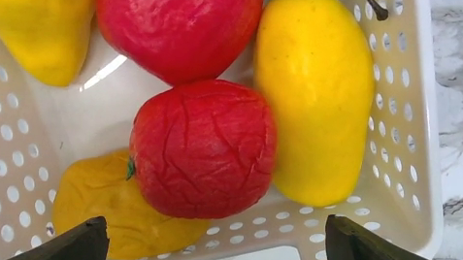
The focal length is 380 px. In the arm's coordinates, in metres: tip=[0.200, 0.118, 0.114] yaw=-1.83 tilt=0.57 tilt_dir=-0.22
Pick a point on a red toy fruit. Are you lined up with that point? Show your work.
Red toy fruit: pixel (203, 137)
Where the gripper would land: (220, 211)
Error right in the image ≈ -0.006 m
Error up in the image ≈ 0.034 m
Image right, in the arm's axes = (cos(yaw), sin(yaw)) = (cos(-1.83), sin(-1.83)) = (-0.256, -0.967)
Image up, in the arm's axes = (-sin(yaw), cos(yaw)) = (0.967, -0.256)
Move = error right * image right + error up * image up = -0.006 * (-0.256, -0.967) + 0.034 * (0.967, -0.256) = (0.034, -0.003) m
Target = tip + move = (0.200, 0.118) + (0.034, -0.003) = (0.234, 0.115) m
Distance to move = sqrt(0.034^2 + (-0.003)^2) = 0.034 m
Lined up (within 0.02 m)? 0.034 >= 0.02, so no
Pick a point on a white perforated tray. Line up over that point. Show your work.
White perforated tray: pixel (2, 134)
Where the gripper would land: (220, 211)
Error right in the image ≈ -0.117 m
Error up in the image ≈ 0.028 m
Image right, in the arm's axes = (cos(yaw), sin(yaw)) = (cos(-1.83), sin(-1.83)) = (-0.256, -0.967)
Image up, in the arm's axes = (-sin(yaw), cos(yaw)) = (0.967, -0.256)
Move = error right * image right + error up * image up = -0.117 * (-0.256, -0.967) + 0.028 * (0.967, -0.256) = (0.057, 0.106) m
Target = tip + move = (0.200, 0.118) + (0.057, 0.106) = (0.257, 0.224) m
Distance to move = sqrt(0.057^2 + 0.106^2) = 0.120 m
Lined up before moving (within 0.02 m)? 0.120 >= 0.02, so no
